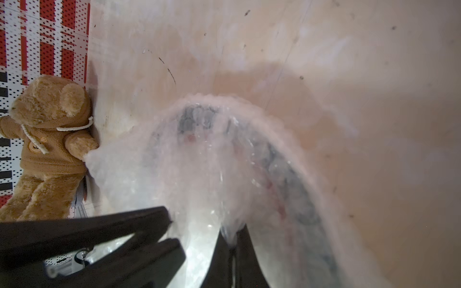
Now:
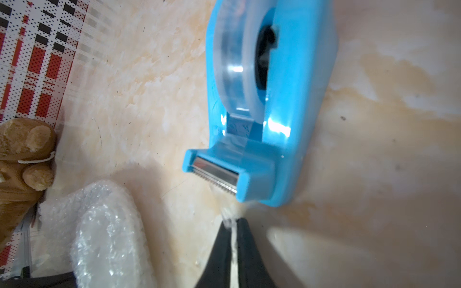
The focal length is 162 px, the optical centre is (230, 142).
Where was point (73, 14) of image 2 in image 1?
out of view
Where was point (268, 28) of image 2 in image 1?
out of view
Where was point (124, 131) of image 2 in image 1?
[234, 34]
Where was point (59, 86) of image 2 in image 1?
[80, 38]
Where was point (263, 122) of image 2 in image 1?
out of view
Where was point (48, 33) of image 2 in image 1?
out of view
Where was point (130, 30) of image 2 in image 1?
out of view
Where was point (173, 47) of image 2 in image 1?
out of view
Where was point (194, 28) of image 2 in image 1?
out of view
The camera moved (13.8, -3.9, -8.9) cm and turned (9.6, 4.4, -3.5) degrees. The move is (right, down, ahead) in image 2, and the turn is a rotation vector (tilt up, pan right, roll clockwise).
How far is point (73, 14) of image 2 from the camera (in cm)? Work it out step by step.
Match in image 1: out of view, so can't triangulate
Estimated depth ≈ 50.4 cm
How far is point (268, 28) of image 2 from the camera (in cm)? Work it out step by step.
Match in image 1: out of view, so can't triangulate
Estimated depth ≈ 6.3 cm
